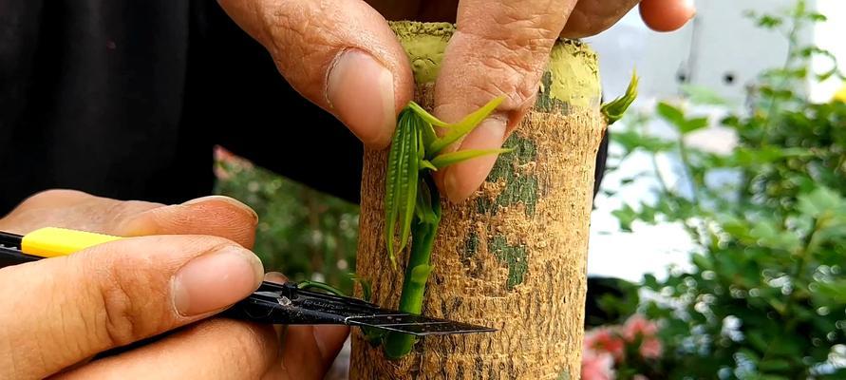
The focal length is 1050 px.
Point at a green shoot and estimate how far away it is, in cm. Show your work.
Location: (420, 199)
Edges: (387, 355), (435, 118)
Span in the image = √((435 - 387)² + (355 - 118)²) = 242 px
True span ≈ 3.7 cm
Depth = focal length · true span / span in the image = 1050 · 3.7 / 242 = 16.1 cm
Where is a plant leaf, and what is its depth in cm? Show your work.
Location: (398, 177)
Edges: (392, 264), (407, 110)
Span in the image = √((407 - 392)² + (264 - 110)²) = 155 px
True span ≈ 2.4 cm
Depth = focal length · true span / span in the image = 1050 · 2.4 / 155 = 16.3 cm
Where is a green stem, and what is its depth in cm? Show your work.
Location: (415, 276)
Edges: (396, 358), (430, 181)
Span in the image = √((430 - 396)² + (358 - 181)²) = 180 px
True span ≈ 2.9 cm
Depth = focal length · true span / span in the image = 1050 · 2.9 / 180 = 16.9 cm
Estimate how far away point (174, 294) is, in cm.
16.2
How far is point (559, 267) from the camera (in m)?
0.177
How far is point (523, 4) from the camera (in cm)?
15.8
